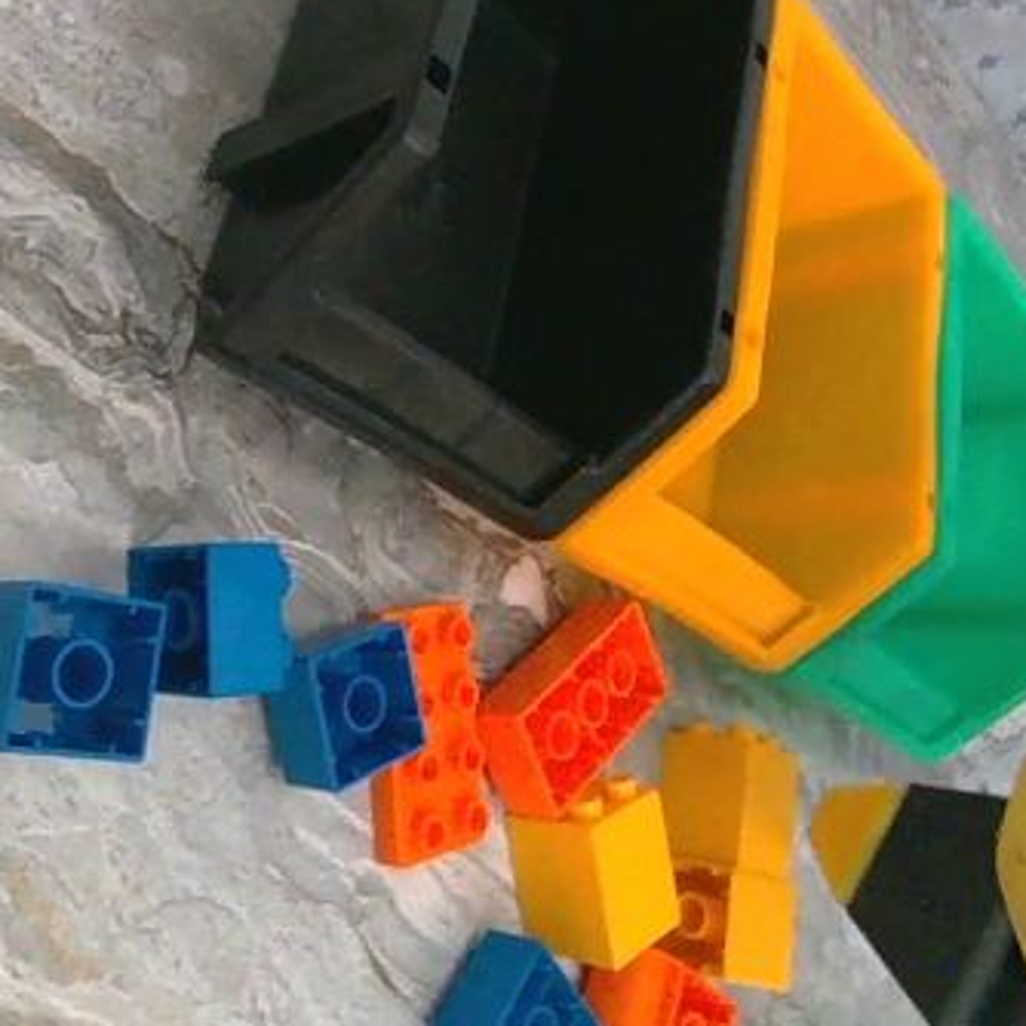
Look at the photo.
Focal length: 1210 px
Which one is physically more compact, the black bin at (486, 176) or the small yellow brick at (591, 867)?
The small yellow brick

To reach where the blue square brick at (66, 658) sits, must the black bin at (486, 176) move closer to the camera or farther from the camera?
Closer

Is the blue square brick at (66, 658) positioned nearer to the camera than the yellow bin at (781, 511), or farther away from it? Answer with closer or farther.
Closer

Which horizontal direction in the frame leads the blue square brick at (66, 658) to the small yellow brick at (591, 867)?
Right

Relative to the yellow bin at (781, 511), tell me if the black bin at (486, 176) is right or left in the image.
Left

